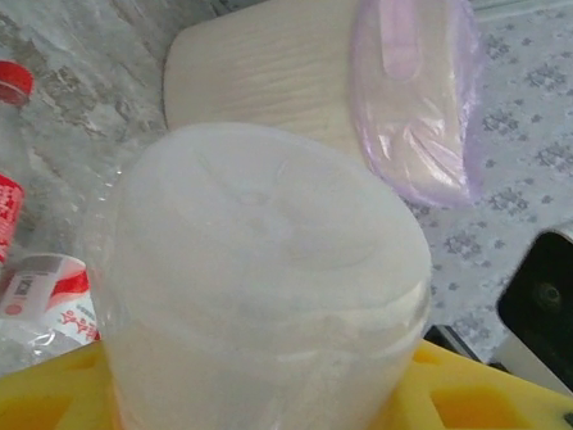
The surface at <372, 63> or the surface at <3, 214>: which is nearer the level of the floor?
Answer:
the surface at <3, 214>
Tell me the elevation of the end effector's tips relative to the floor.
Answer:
about 26.1 cm
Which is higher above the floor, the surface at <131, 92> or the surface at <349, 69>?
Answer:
the surface at <349, 69>
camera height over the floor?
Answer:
about 30.2 cm
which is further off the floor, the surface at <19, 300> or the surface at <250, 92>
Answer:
the surface at <250, 92>
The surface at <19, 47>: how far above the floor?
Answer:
about 0.0 cm
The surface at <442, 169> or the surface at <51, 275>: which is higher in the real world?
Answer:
the surface at <442, 169>
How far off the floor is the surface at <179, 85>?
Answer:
about 2.5 cm
